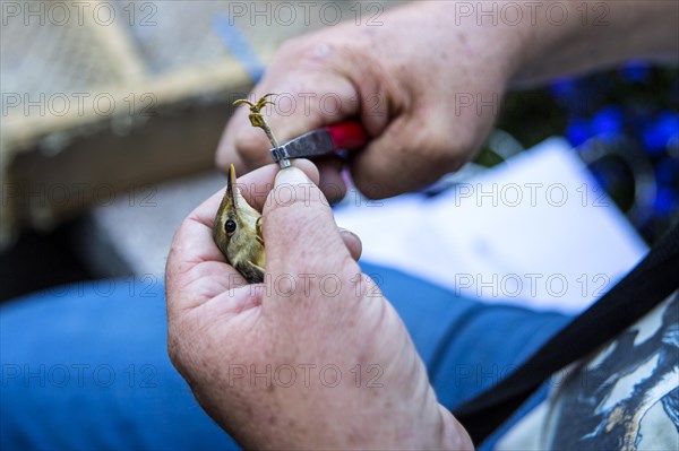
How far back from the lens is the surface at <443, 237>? Approx. 101.1 cm.
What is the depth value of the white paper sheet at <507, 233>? Approx. 101.1 cm.
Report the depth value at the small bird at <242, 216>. Approx. 54.1 cm.
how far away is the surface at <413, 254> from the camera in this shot Approx. 99.4 cm.
